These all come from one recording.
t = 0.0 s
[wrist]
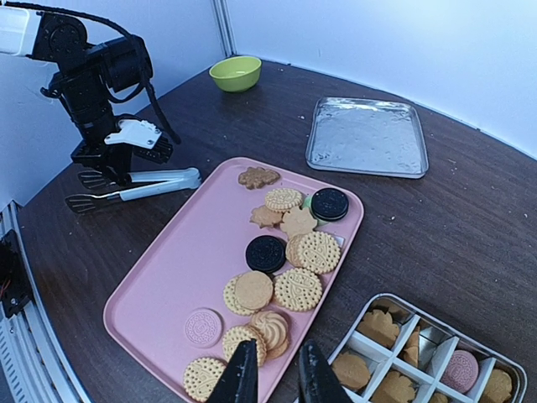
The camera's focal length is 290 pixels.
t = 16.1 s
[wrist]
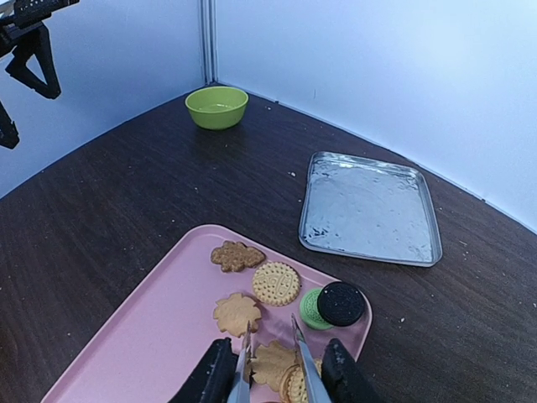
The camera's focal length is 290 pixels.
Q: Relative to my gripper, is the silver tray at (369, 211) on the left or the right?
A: right
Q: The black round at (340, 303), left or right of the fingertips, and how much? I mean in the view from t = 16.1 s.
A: 0.062 meters to the right
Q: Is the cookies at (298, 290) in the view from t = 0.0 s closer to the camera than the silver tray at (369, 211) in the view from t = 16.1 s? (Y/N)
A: Y
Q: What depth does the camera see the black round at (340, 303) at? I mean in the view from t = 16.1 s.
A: 0.252 meters
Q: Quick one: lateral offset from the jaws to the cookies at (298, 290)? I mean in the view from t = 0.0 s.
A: 0.023 meters to the right
